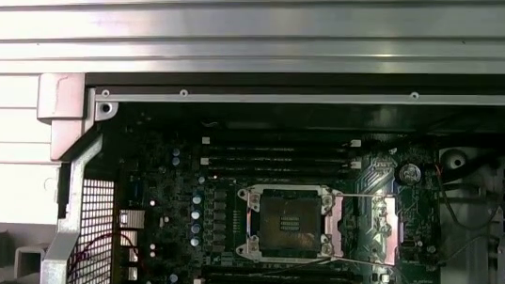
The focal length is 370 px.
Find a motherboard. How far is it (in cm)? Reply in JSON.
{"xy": [315, 216], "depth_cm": 35.3}
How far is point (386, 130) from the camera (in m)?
0.325
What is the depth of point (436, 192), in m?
0.351
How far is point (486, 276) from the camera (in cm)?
35.3
